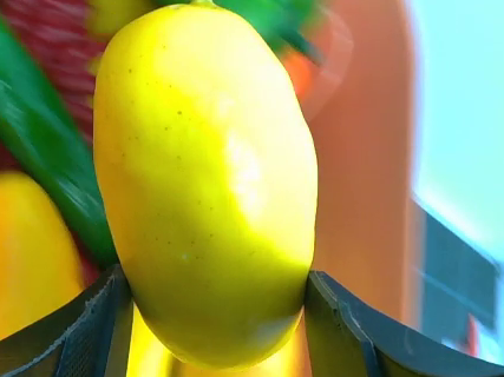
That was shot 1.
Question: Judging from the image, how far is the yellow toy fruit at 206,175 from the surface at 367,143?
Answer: 18.3 centimeters

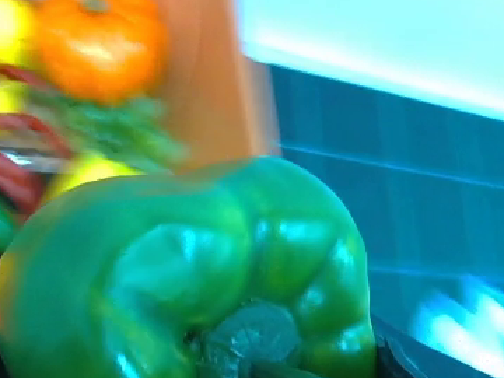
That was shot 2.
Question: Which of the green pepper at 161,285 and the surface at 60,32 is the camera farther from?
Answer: the surface at 60,32

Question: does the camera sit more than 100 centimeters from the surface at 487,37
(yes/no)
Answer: no

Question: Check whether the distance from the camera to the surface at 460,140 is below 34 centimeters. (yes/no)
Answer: no

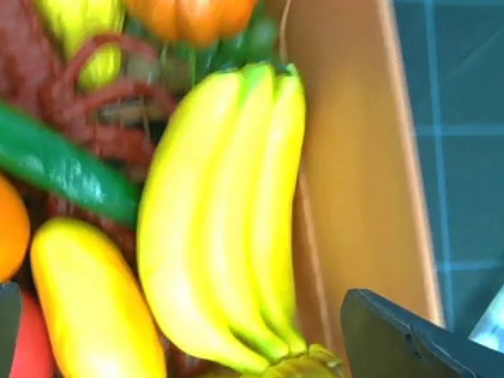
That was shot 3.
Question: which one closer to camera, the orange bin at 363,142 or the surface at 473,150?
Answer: the orange bin at 363,142

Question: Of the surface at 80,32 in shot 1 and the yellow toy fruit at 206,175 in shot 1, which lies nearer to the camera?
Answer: the yellow toy fruit at 206,175 in shot 1

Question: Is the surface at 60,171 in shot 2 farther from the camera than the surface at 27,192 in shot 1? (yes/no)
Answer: yes

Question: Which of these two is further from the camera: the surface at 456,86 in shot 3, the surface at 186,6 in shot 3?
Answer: the surface at 456,86 in shot 3

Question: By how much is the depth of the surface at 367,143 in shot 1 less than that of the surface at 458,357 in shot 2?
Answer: 24.2 centimeters

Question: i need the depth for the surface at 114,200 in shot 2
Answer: 9.3 centimeters

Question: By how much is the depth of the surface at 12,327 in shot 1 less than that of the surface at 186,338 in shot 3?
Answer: 12.0 centimeters

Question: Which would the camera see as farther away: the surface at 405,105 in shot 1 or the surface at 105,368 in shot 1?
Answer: the surface at 405,105 in shot 1

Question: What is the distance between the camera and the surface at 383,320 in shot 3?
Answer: 12.0 centimeters

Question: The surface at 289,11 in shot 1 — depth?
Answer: 19.3 centimeters

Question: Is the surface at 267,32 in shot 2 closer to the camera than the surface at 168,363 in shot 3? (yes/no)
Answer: no

